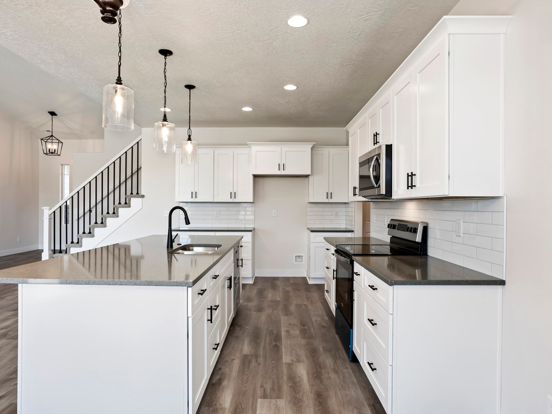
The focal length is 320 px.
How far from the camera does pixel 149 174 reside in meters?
5.68

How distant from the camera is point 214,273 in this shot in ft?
7.63

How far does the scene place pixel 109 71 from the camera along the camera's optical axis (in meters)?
3.39

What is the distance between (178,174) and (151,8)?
330cm

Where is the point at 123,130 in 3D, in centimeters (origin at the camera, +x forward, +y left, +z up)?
(230, 108, 55)

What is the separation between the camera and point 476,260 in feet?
6.62

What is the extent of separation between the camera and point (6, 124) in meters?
7.36

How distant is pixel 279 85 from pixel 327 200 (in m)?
2.27

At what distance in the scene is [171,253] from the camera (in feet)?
8.64

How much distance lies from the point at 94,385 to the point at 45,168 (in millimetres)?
8723

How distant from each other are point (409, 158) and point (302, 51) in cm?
146

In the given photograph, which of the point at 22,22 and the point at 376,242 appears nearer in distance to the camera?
the point at 22,22

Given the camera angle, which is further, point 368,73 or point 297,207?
point 297,207

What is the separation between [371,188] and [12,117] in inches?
338

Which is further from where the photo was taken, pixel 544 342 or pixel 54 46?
pixel 54 46

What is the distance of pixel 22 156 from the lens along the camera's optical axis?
7916mm

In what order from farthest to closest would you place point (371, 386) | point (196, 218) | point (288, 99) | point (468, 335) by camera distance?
1. point (196, 218)
2. point (288, 99)
3. point (371, 386)
4. point (468, 335)

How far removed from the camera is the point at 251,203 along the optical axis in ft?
18.9

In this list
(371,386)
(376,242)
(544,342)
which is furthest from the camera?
(376,242)

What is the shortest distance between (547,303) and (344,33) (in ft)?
7.46

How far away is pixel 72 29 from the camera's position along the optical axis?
258 cm

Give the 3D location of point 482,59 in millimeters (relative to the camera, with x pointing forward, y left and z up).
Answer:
(1763, -1141, 815)

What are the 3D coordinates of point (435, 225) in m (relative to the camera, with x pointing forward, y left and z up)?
(2.55, -1.27, -0.15)
